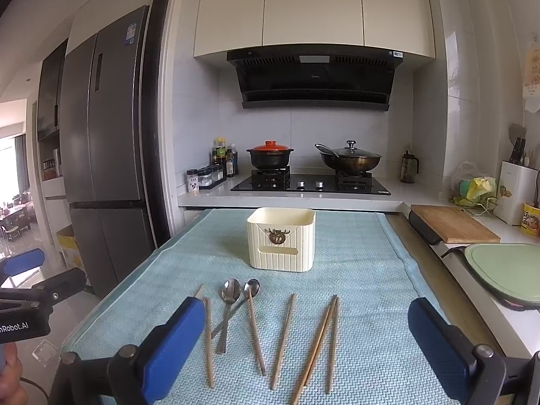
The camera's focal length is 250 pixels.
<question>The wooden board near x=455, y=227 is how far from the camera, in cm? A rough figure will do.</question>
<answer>Around 67 cm.</answer>
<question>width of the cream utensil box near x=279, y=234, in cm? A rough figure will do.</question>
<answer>Around 16 cm.</answer>
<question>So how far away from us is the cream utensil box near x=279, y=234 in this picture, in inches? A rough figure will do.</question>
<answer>Around 23 in.</answer>
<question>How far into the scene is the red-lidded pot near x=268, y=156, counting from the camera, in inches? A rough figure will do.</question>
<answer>Around 48 in.</answer>
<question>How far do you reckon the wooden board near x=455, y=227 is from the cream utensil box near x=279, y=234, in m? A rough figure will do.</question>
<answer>Around 0.53 m.</answer>
